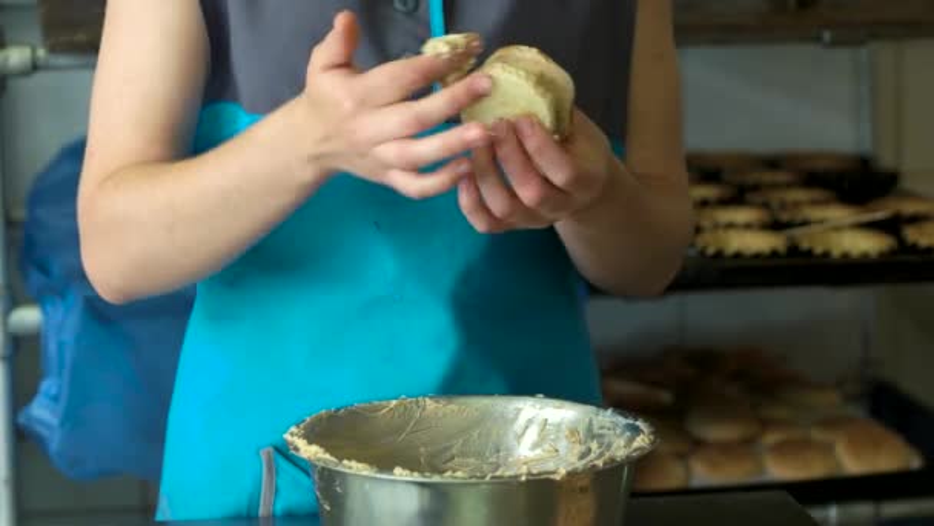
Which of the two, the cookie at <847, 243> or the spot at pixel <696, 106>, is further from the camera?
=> I think the spot at pixel <696, 106>.
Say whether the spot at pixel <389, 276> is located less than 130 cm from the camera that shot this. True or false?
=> false
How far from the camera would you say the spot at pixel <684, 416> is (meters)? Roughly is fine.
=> Roughly 2.95 m from the viewpoint.
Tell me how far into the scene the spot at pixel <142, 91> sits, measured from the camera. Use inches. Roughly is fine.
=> Looks like 65 in.
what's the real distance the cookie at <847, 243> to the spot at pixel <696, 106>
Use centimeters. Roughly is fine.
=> They're about 60 cm apart.
